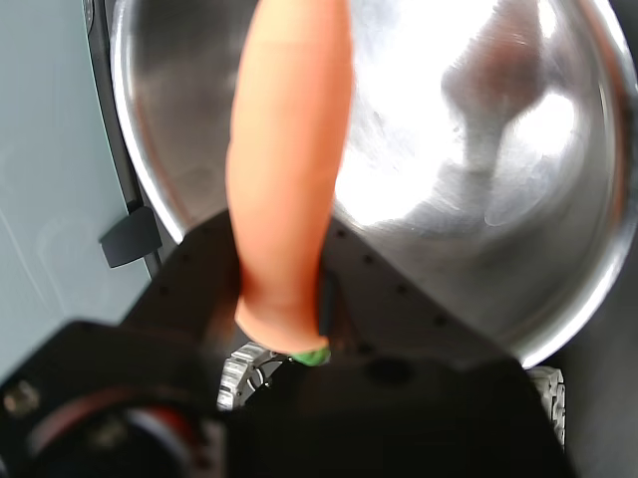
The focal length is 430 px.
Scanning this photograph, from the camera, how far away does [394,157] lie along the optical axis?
8.79 inches

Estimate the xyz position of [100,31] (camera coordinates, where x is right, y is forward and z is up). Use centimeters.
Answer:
(-19.8, 32.4, 20.0)

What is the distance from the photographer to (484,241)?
20.8cm

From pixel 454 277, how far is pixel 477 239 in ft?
0.079

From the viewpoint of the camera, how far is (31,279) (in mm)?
364

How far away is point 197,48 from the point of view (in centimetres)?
19.7

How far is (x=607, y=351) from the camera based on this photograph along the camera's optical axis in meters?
0.200

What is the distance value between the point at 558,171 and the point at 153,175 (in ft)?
0.651

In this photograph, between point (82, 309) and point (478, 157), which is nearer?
point (478, 157)

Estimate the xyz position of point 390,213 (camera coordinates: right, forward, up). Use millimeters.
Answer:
(46, 240, 16)

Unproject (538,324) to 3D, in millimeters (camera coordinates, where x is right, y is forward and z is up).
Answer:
(73, 118, -26)

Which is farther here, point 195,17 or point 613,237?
point 195,17

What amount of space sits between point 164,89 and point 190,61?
20mm

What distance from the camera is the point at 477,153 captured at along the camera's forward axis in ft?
0.637

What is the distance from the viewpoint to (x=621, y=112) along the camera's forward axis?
0.069 metres

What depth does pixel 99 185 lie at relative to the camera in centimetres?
40.7

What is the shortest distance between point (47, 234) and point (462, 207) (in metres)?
0.380

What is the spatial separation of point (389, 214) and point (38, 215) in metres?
0.336

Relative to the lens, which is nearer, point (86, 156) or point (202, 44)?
point (202, 44)

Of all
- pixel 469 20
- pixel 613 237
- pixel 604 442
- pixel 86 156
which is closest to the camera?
pixel 613 237

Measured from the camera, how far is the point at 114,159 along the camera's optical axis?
413 millimetres

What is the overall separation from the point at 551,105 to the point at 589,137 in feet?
0.076

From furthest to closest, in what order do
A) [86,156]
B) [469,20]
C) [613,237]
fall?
[86,156]
[469,20]
[613,237]
